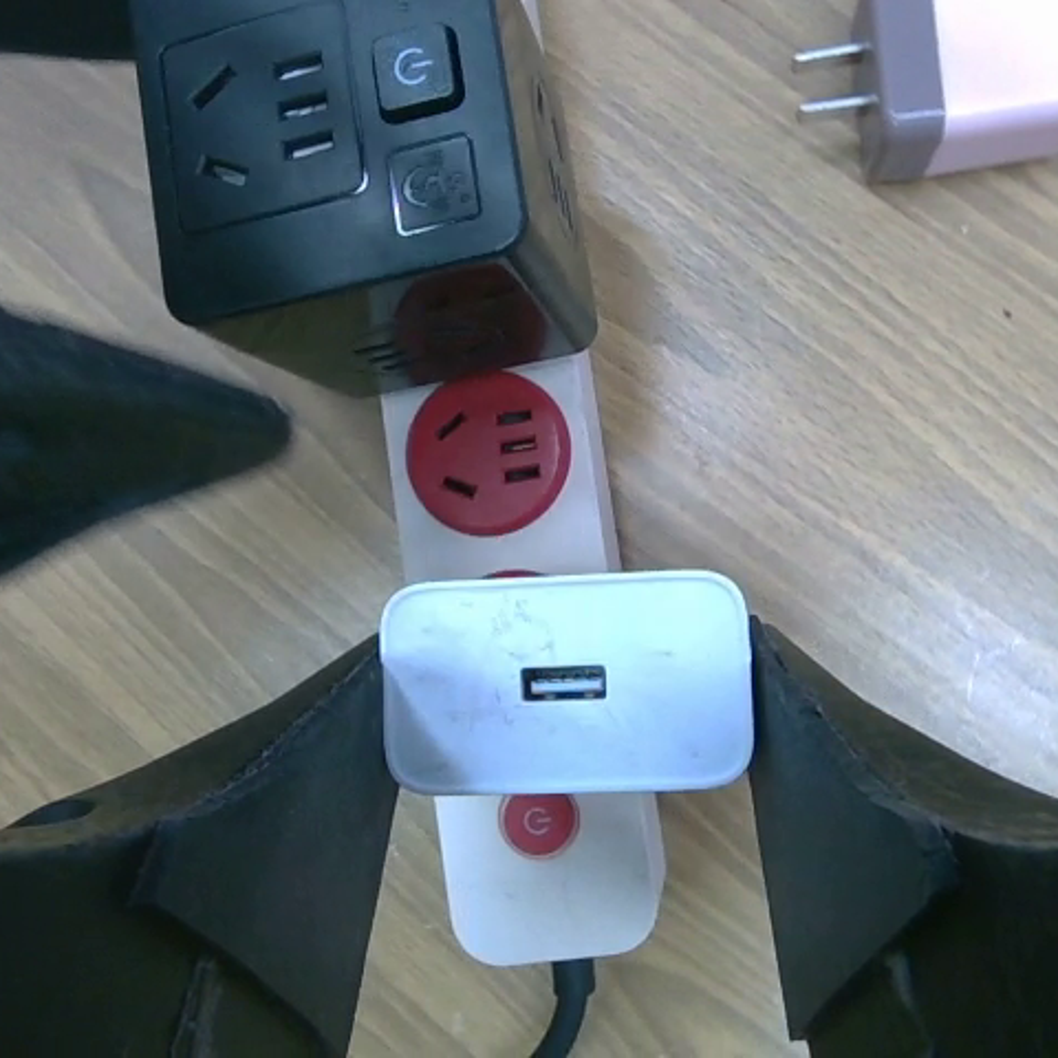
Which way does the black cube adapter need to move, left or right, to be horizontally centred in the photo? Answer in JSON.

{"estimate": "right"}

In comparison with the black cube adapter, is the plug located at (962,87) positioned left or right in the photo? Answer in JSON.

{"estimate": "right"}

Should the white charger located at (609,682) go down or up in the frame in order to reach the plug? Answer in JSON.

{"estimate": "up"}

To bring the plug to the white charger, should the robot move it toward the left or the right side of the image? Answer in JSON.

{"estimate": "left"}

